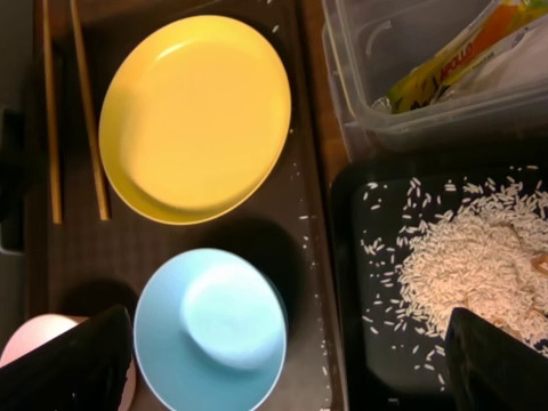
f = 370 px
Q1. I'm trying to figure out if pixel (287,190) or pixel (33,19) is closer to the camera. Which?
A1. Pixel (287,190)

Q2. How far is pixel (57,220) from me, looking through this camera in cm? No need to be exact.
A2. About 37 cm

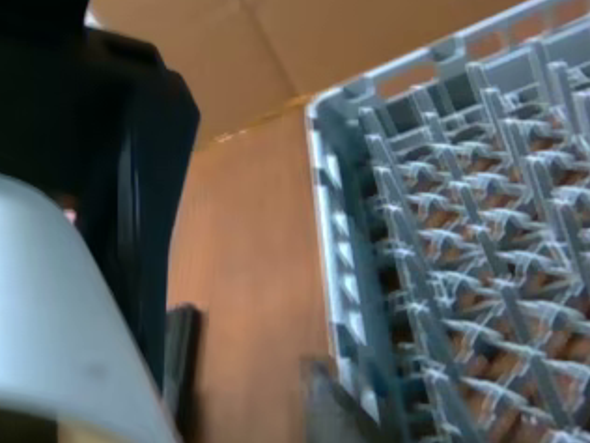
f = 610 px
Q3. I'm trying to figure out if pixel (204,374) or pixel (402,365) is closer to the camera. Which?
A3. Pixel (402,365)

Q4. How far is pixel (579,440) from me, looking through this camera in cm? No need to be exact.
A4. About 41 cm

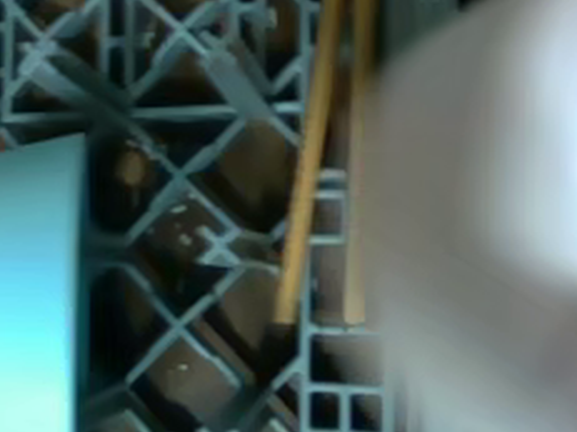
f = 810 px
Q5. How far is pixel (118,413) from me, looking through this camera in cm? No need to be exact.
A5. About 30 cm

